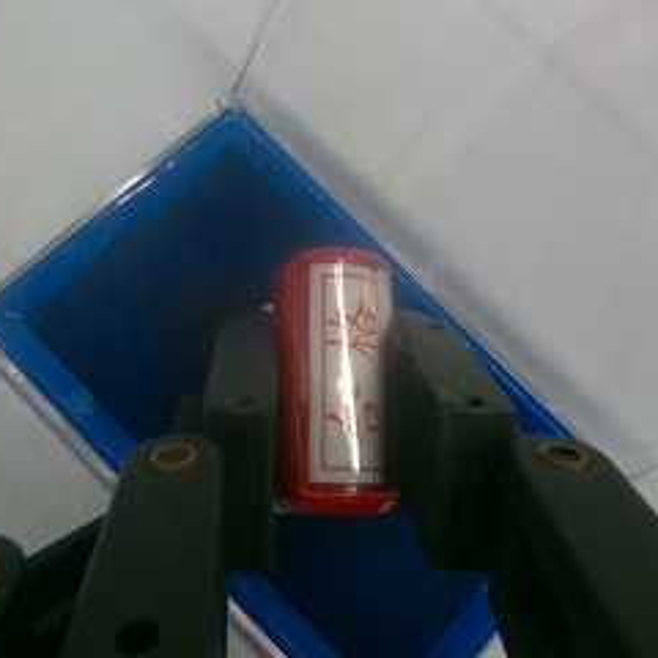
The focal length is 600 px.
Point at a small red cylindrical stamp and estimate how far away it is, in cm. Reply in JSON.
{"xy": [333, 281], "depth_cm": 9.9}
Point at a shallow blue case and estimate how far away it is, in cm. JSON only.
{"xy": [97, 327], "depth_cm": 13.7}
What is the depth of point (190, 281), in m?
0.14
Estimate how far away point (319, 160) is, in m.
0.17
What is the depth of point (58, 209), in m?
0.16
